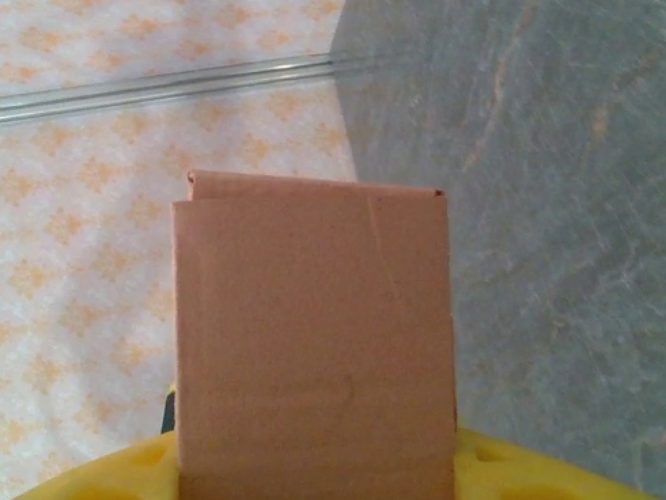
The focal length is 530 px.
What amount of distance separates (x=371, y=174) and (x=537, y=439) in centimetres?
43.8

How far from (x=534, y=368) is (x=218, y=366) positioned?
0.41 m

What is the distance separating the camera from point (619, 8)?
0.28 meters

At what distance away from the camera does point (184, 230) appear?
74mm

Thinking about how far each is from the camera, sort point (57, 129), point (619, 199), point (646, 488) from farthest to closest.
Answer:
1. point (57, 129)
2. point (646, 488)
3. point (619, 199)

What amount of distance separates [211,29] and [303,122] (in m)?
0.21

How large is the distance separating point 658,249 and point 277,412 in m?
0.28

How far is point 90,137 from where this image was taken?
32.46 inches

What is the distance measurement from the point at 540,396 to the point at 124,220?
0.65 metres

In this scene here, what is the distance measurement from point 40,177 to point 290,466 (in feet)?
2.85

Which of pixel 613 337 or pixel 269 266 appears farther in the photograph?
pixel 613 337

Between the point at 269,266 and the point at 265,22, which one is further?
the point at 265,22

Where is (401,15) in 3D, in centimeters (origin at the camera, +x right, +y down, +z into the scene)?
(7.2, -24.5, 55.7)

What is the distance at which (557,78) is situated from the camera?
33.8 centimetres

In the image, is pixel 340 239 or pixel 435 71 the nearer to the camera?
pixel 340 239

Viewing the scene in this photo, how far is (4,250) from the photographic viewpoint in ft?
2.56

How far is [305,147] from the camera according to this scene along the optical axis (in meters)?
0.88

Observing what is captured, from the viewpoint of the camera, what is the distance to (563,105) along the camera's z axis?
1.110ft

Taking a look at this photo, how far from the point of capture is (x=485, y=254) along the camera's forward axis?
0.48 meters

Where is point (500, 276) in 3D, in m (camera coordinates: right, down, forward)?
(0.145, 0.023, 0.461)

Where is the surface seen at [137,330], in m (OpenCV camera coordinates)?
(-0.296, 0.122, 0.796)

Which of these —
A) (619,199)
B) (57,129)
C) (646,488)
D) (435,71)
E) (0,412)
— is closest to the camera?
(619,199)

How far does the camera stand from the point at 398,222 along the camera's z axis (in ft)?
0.25
